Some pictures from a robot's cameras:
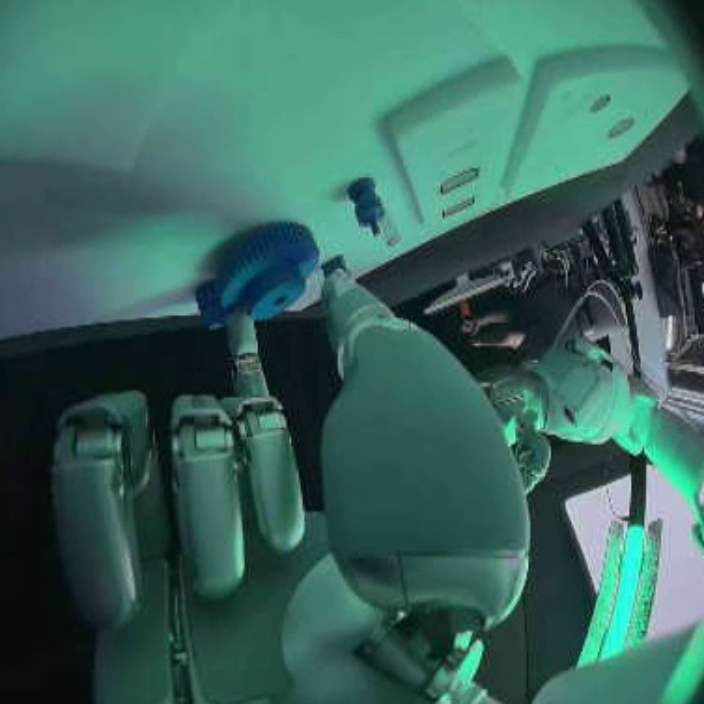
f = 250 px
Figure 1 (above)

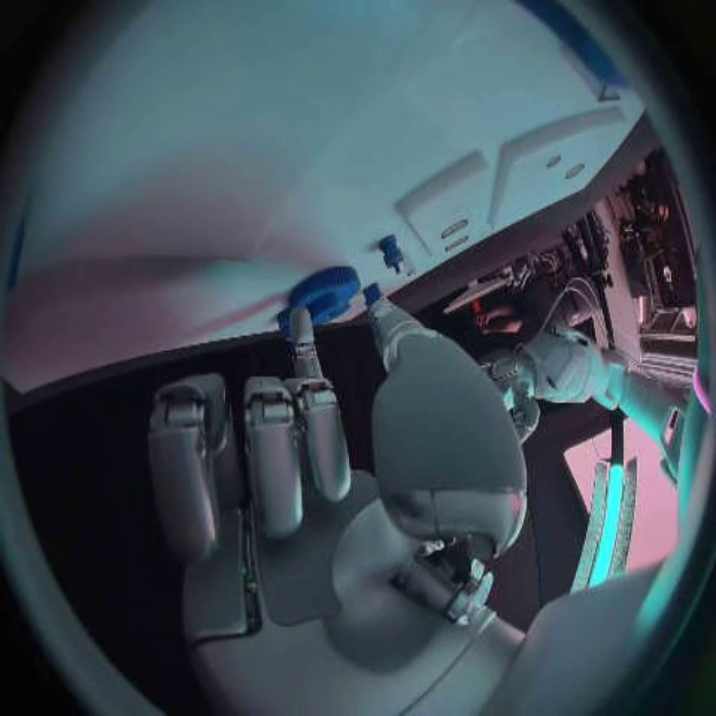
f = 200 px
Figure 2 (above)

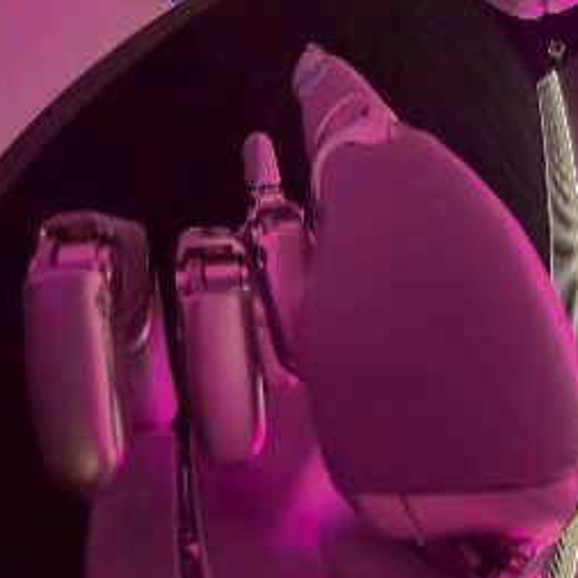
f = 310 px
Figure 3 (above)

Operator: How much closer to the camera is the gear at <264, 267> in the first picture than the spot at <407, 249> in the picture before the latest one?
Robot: 4.2 cm
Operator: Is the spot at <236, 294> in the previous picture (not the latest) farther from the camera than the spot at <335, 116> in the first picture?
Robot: yes
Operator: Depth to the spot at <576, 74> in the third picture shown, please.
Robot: 141.8 cm
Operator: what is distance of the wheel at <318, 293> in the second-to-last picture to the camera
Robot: 13.8 cm
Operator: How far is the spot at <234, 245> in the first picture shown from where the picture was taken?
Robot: 11.3 cm
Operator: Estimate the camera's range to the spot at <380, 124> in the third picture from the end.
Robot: 7.9 cm
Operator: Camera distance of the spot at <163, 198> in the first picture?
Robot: 6.3 cm
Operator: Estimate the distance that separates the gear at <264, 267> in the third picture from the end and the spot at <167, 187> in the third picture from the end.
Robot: 6.0 cm
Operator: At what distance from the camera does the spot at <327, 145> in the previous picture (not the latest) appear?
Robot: 4.9 cm
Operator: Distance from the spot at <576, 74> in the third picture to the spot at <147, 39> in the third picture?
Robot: 286.8 cm
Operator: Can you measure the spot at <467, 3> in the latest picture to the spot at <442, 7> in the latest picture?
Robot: 43.3 cm
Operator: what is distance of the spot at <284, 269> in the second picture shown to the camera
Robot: 11.3 cm
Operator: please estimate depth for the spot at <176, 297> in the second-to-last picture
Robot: 7.9 cm
